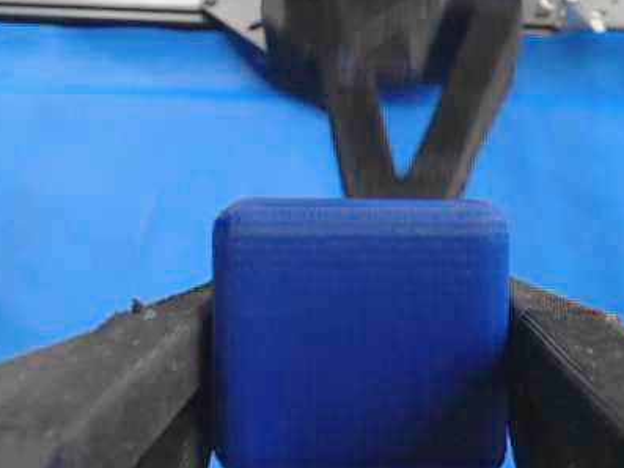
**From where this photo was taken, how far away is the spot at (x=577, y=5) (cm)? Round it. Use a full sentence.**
The range from the camera to the spot at (x=577, y=5) is 62 cm.

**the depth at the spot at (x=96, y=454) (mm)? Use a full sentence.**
The estimated depth of the spot at (x=96, y=454) from the camera is 106 mm.

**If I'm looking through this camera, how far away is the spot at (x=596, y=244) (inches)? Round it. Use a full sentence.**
The spot at (x=596, y=244) has a depth from the camera of 21 in.

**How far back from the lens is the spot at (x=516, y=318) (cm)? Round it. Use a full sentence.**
Along the camera's viewing axis, the spot at (x=516, y=318) is 14 cm out.

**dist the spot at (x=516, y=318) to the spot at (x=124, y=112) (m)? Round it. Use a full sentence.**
Going straight from the spot at (x=516, y=318) to the spot at (x=124, y=112) covers 0.47 m.

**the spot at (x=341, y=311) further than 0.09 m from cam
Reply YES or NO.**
YES

